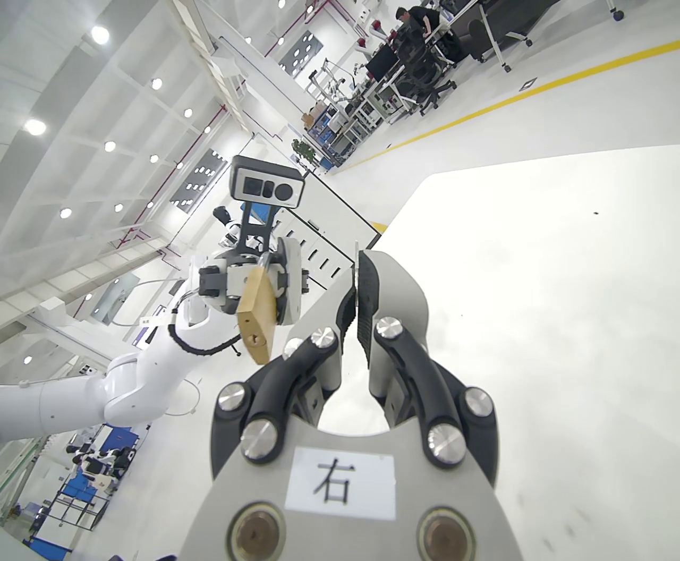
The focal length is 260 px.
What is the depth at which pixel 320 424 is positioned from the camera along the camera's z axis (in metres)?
0.416

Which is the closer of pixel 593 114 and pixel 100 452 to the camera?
pixel 593 114

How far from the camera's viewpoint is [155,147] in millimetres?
4806

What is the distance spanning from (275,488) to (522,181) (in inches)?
17.55

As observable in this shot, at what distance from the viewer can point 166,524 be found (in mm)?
2274

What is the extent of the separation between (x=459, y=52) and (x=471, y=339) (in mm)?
5908

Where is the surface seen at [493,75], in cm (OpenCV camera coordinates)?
(166.1, -223.1, 275.8)

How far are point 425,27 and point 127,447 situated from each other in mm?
8491

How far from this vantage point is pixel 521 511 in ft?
0.558

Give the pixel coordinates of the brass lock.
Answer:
(257,319)

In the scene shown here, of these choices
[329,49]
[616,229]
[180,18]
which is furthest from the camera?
[329,49]

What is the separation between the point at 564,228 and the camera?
0.272m

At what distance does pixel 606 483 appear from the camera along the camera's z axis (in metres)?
0.144

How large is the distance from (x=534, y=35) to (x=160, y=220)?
7.522 metres

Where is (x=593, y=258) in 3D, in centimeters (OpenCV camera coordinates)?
(23.3, -1.2, 23.2)

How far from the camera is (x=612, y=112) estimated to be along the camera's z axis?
122.8 cm

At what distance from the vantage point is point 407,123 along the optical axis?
4.560m

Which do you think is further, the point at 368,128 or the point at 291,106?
the point at 368,128
